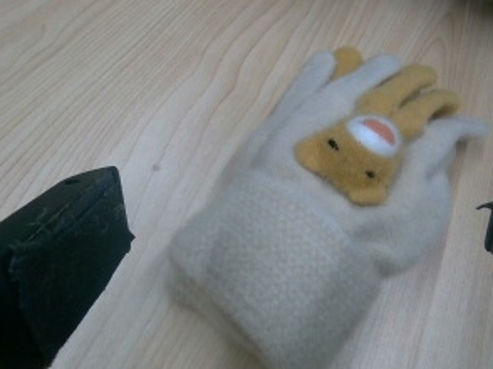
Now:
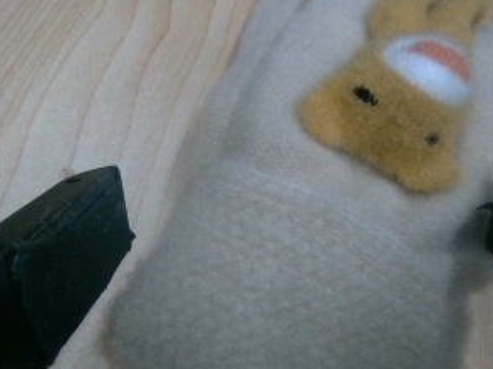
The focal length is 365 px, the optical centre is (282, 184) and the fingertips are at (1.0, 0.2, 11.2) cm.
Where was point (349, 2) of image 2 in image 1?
[350, 90]
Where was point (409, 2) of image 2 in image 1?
[386, 95]
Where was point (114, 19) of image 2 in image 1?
[201, 78]
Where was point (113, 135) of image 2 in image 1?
[187, 149]
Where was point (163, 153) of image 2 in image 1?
[216, 165]
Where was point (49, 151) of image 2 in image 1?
[148, 153]
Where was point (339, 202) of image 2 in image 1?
[306, 199]
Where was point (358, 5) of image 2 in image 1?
[354, 93]
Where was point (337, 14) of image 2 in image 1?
[339, 96]
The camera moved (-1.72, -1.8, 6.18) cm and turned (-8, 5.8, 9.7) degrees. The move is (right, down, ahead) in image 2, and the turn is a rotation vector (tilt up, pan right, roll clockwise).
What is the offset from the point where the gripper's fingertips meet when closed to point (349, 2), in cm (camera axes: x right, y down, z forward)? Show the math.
Same point in image 1: (350, 90)
Lens distortion: small
With the camera's turn undone = (350, 90) rotated by (8, -5.8, -9.7) degrees = (293, 27)
Shift in x = 293 - 349 = -56 px
Pixels from centre = 293 - 282 = 11 px
Depth = (focal length × move right - pixels from centre × move ahead) / shift = (365 × (-1.72) - 11 × 6.18) / (-56) = (-627.8 - 67.98) / (-56) = -695.78 / (-56) = 12.4 cm
Right of the camera = (x - centre x) × depth / focal length = (349 - 282) × 12.4 / 365 = 2.3 cm
Down from the camera = (y - centre y) × depth / focal length = (2 - 184) × 12.4 / 365 = -6.2 cm
From the fingertips = (right, down, depth) - fingertips = (2.3, -6.2, 12.4) - (1.0, 0.2, 11.2) = (1.3, -6.4, 1.2) cm
Between the fingers? no
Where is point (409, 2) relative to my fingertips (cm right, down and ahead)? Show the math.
Same point in image 1: (386, 95)
Lens distortion: small
With the camera's turn undone = (386, 95) rotated by (8, -5.8, -9.7) degrees = (330, 28)
Shift in x = 330 - 409 = -79 px
Pixels from centre = 330 - 282 = 48 px
Depth = (focal length × move right - pixels from centre × move ahead) / shift = (365 × (-1.72) - 48 × 6.18) / (-79) = (-627.8 - 296.64) / (-79) = -924.44 / (-79) = 11.7 cm
Right of the camera = (x - centre x) × depth / focal length = (409 - 282) × 11.7 / 365 = 4.1 cm
Down from the camera = (y - centre y) × depth / focal length = (2 - 184) × 11.7 / 365 = -5.8 cm
From the fingertips = (right, down, depth) - fingertips = (4.1, -5.8, 11.7) - (1.0, 0.2, 11.2) = (3.1, -6.0, 0.5) cm
Between the fingers? no
